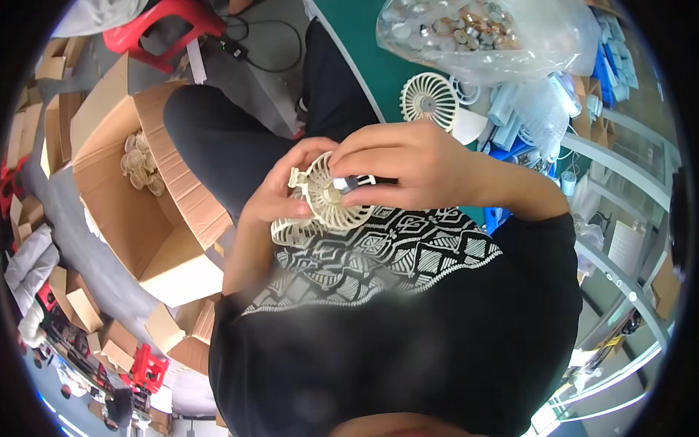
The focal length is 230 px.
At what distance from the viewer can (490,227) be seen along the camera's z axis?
40.1cm

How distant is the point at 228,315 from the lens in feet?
0.83

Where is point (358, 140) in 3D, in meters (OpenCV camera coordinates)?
(0.007, -0.063, 0.176)

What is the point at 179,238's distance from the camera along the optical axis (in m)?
0.88

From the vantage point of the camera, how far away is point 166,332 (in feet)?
2.29

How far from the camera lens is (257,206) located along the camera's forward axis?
0.28 metres

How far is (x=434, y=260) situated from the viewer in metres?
0.24

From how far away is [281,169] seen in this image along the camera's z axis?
255mm

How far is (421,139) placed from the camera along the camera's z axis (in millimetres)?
152

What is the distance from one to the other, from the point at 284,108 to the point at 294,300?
836 millimetres

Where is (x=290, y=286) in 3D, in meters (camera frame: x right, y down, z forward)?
(-0.076, 0.087, 0.276)

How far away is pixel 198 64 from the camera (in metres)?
0.57

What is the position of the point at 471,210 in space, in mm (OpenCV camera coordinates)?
(241, -17, 399)
